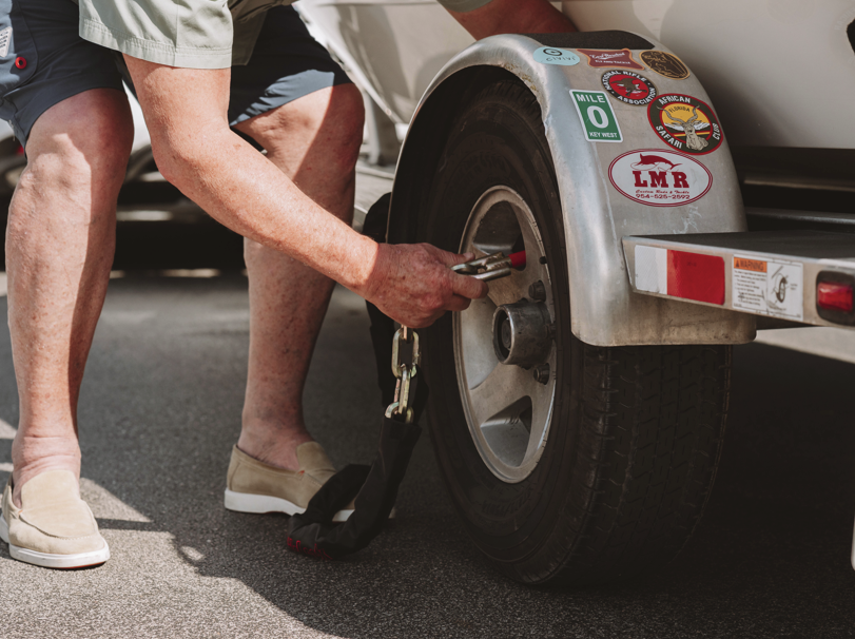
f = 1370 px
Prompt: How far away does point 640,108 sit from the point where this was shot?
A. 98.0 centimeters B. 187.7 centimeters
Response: B.

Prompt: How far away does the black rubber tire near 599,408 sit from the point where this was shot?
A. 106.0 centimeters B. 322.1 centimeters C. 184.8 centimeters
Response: C.

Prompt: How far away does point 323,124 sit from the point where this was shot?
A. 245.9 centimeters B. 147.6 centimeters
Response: A.

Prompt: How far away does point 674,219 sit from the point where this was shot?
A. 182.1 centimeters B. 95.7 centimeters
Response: A.

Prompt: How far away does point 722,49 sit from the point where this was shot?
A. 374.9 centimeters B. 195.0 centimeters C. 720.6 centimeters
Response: B.

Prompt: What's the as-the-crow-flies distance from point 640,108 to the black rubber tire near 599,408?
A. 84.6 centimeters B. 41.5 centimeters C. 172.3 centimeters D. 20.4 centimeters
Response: B.

